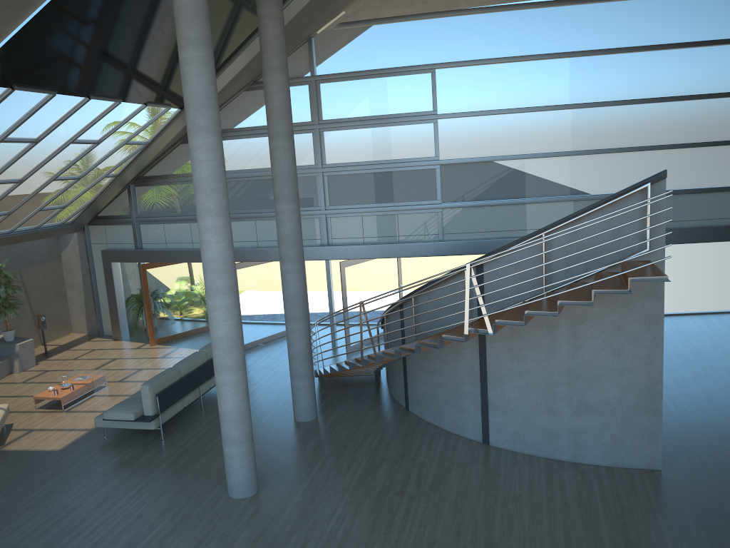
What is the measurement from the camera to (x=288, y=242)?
948cm

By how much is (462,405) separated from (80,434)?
6049mm

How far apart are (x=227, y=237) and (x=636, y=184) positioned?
15.5 feet

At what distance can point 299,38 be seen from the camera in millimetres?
12562

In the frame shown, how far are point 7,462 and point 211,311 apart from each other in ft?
14.8

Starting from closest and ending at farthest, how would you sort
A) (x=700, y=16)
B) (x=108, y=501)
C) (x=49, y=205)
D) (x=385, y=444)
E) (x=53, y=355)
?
(x=108, y=501) → (x=385, y=444) → (x=700, y=16) → (x=49, y=205) → (x=53, y=355)

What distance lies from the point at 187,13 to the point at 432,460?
20.3 feet

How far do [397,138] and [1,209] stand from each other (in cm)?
776

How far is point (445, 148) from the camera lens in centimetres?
1271

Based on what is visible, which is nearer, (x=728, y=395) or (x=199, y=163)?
(x=199, y=163)

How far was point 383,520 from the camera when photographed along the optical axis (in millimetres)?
7077

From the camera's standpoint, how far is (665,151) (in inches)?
485

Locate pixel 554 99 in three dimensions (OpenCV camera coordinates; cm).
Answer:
(368, -339, 1229)

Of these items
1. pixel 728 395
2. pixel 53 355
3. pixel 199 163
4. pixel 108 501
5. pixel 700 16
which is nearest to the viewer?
pixel 199 163

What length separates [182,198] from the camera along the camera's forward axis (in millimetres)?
14500

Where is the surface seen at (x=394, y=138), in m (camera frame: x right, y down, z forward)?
(0.60, -2.74, 12.84)

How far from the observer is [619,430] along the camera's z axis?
307 inches

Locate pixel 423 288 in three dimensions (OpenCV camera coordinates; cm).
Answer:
(84, 21, 906)

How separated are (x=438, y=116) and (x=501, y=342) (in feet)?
19.2

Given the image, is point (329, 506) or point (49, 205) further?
point (49, 205)

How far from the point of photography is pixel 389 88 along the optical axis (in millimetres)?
12686

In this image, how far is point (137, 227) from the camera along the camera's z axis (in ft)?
49.7

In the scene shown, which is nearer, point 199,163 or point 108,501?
point 199,163
